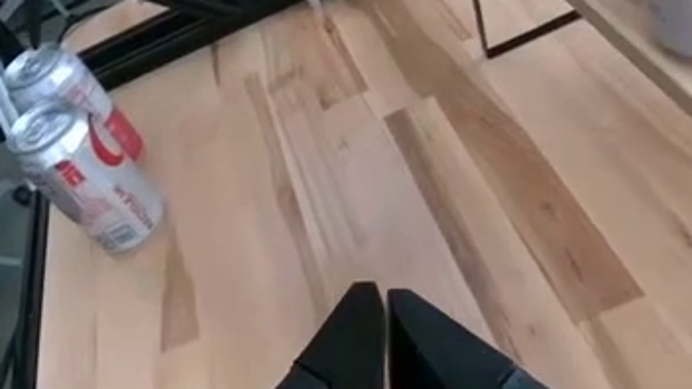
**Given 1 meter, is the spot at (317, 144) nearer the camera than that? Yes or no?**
yes

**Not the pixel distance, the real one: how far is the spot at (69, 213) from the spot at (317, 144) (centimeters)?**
20.2 centimeters

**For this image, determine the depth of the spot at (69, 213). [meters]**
0.484 meters

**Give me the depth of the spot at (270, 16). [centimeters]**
68.7 centimeters

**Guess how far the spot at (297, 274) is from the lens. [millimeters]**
455 millimeters

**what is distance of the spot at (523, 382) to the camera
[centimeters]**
7.1 centimeters

